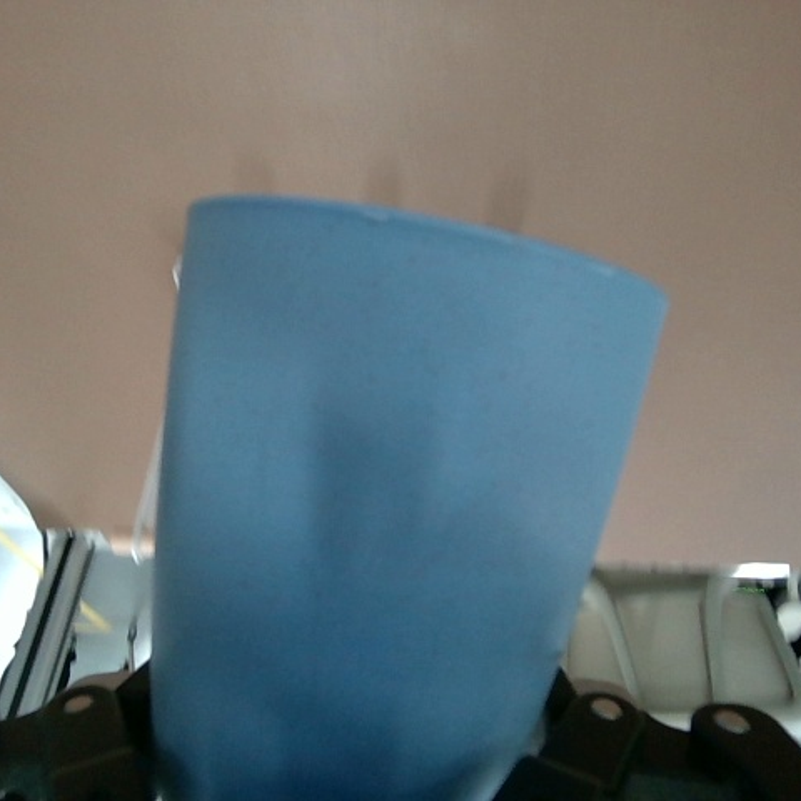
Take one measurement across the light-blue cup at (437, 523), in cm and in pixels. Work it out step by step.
Real size ≈ 6.6 cm
Edge pixels: (161, 490), (596, 542)
Apparent size = √((596 - 161)² + (542 - 490)²) = 438 px
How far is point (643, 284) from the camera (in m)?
0.084
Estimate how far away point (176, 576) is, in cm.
9.4
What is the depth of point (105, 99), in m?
0.329
